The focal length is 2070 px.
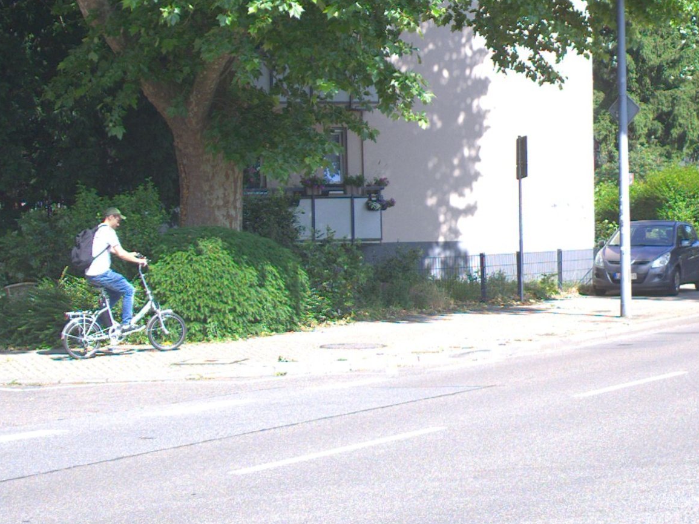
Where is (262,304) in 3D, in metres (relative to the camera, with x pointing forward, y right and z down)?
(27.34, -1.14, 0.55)

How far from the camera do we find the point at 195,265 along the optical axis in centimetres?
2707

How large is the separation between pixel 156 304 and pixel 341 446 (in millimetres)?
11650

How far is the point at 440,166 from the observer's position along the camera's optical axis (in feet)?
143

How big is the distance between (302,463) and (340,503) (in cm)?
216

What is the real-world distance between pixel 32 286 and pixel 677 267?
16.3 m

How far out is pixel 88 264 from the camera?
25275 mm

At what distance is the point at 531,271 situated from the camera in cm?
4389

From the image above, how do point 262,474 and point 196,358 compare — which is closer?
point 262,474

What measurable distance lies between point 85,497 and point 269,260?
51.0 feet

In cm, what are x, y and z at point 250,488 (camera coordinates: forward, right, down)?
(1213, -57, 131)

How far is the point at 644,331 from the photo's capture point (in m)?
29.6

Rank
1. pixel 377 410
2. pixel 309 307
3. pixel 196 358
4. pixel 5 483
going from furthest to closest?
pixel 309 307, pixel 196 358, pixel 377 410, pixel 5 483

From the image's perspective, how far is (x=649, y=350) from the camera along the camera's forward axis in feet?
83.0

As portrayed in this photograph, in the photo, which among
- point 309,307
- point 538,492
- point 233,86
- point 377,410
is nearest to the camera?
point 538,492

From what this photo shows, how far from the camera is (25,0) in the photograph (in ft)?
112

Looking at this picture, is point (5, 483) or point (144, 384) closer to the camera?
point (5, 483)

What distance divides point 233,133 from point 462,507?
19.0 metres

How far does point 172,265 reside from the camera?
27.1 m

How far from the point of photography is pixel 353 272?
30143mm

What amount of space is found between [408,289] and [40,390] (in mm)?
13041

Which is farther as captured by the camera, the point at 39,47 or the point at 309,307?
the point at 39,47

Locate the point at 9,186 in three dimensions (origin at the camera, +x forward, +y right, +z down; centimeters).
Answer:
(3344, -545, -120)
